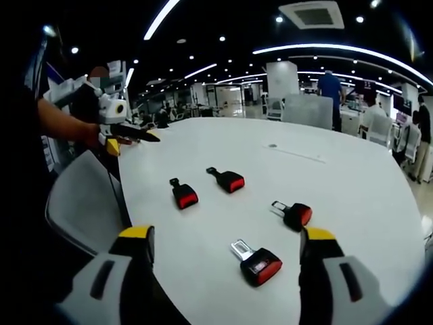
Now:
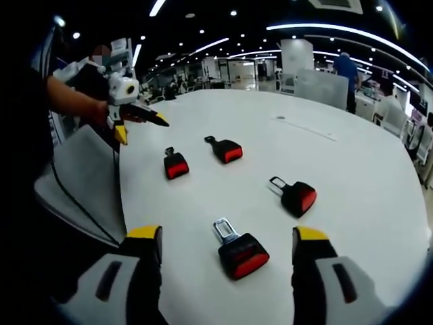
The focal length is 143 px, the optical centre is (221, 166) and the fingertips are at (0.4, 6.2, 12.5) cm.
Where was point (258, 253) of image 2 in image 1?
[273, 261]
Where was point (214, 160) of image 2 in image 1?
[219, 190]
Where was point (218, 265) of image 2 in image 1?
[240, 276]
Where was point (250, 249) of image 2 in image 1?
[267, 259]
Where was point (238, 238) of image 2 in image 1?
[255, 253]
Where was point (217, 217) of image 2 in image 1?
[232, 239]
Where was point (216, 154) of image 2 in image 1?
[220, 185]
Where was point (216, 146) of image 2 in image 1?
[219, 177]
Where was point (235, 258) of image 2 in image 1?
[255, 268]
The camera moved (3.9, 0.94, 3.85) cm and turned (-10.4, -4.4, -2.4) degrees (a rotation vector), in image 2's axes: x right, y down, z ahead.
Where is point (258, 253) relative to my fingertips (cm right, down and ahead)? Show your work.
Match in image 1: (273, 261)
Lens distortion: too large to triangulate
Depth by eye ≈ 13.1 cm
Right of the camera ≈ 4.0 cm
Down from the camera ≈ 9.5 cm
From the fingertips = (right, down, depth) − fingertips = (4.0, 9.5, 13.1) − (0.4, 6.2, 12.5) = (3.6, 3.3, 0.6) cm
Would closing now pinch that exact spot? no
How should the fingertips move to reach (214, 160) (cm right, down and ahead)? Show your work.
Match in image 1: (219, 190)
Lens distortion: small
Without the rotation = (219, 190) rotated by (10.4, 4.4, 2.4) degrees = (230, 164)
Shift in x = 230 − 214 = 16 px
Pixels from centre = 230 − 221 = 9 px
Depth = (focal length × move right − pixels from centre × move ahead) ÷ shift = (143 × 3.9 − 9 × 3.85) ÷ 16 = (557.7 − 34.65) ÷ 16 = 523.05 ÷ 16 = 32.7 cm
Right of the camera ≈ -1.7 cm
Down from the camera ≈ -1.2 cm
From the fingertips = (right, down, depth) − fingertips = (-1.7, -1.2, 32.7) − (0.4, 6.2, 12.5) = (-2.1, -7.4, 20.2) cm
Would closing now pinch that exact spot? no
